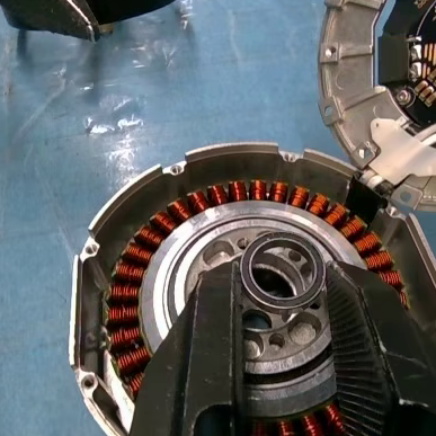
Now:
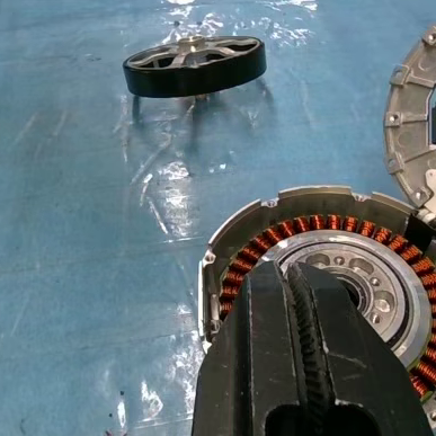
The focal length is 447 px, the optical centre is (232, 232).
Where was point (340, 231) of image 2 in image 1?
[266, 202]
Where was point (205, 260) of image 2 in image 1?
[85, 253]
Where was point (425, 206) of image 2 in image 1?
[370, 167]
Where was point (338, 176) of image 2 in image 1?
[269, 127]
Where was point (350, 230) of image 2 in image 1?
[279, 200]
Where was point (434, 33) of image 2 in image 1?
out of view
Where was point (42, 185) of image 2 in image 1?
out of view
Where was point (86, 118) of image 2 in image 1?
out of view
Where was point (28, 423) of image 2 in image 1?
out of view
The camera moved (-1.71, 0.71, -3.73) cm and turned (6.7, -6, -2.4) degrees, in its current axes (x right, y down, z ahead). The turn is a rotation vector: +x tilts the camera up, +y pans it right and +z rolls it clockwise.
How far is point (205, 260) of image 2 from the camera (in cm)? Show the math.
Match in image 1: (85, 253)
Lens distortion: small
Without the rotation = (85, 253) rotated by (-6.7, 6, 2.4) degrees = (132, 299)
Shift in x = 132 − 205 = -73 px
Pixels from centre = 132 − 232 = -100 px
Depth = (focal length × move right − pixels from centre × move ahead) / shift = (447 × (-1.71) − (-100) × (-3.73)) / (-73) = (-764.37 − 373) / (-73) = -1137.37 / (-73) = 15.6 cm
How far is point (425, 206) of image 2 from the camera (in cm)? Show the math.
Match in image 1: (370, 167)
Lens distortion: small
Without the rotation = (370, 167) rotated by (-6.7, 6, 2.4) degrees = (423, 225)
Shift in y = 225 − 206 = 19 px
Pixels from centre = 225 − 232 = -7 px
Depth = (focal length × move down − pixels from centre × move ahead) / shift = (447 × 0.71 − (-7) × (-3.73)) / 19 = (317.37 − 26.11) / 19 = 291.26 / 19 = 15.3 cm
